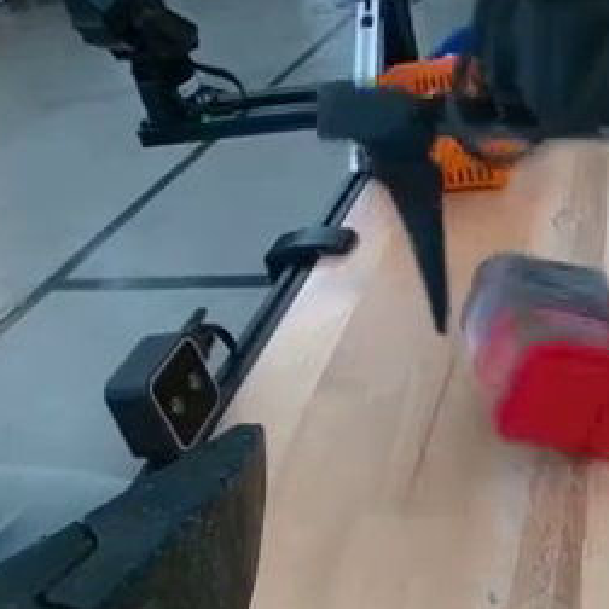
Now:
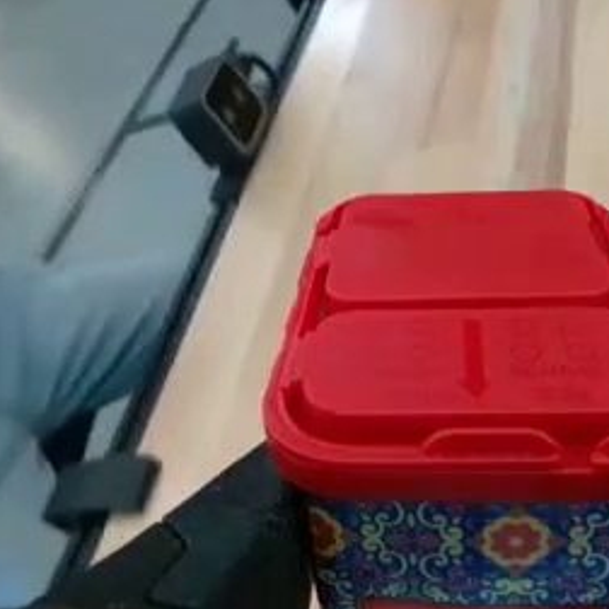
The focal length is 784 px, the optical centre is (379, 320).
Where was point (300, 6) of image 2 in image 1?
[280, 275]
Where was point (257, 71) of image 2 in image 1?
[218, 344]
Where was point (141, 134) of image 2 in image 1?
[66, 292]
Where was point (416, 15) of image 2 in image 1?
[411, 328]
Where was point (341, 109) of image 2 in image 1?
[309, 419]
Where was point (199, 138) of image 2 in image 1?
[133, 428]
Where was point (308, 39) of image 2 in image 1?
[282, 316]
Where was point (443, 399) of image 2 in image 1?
moved
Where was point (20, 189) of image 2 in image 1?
out of view
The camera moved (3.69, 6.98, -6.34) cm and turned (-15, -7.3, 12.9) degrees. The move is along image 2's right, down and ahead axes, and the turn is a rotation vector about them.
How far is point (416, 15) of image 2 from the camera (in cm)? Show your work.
Match in image 1: (411, 328)
Lens distortion: small
Without the rotation = (411, 328) rotated by (15, 7.3, -12.9) degrees = (492, 99)
Parallax in y = 99 - 15 = 84 px
Pixels from centre = 99 - 320 = -221 px
Depth = (focal length * move down - pixels from centre * move ahead) / parallax = (784 * 6.98 - (-221) * (-6.34)) / 84 = (5472.32 - 1401.14) / 84 = 4071.18 / 84 = 48.5 cm
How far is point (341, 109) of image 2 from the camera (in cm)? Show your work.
Match in image 1: (309, 419)
Lens distortion: small
Without the rotation = (309, 419) rotated by (15, 7.3, -12.9) degrees = (409, 216)
Parallax in y = 216 - 109 = 107 px
Pixels from centre = 216 - 320 = -104 px
Depth = (focal length * move down - pixels from centre * move ahead) / parallax = (784 * 6.98 - (-104) * (-6.34)) / 107 = (5472.32 - 659.36) / 107 = 4812.96 / 107 = 45.0 cm
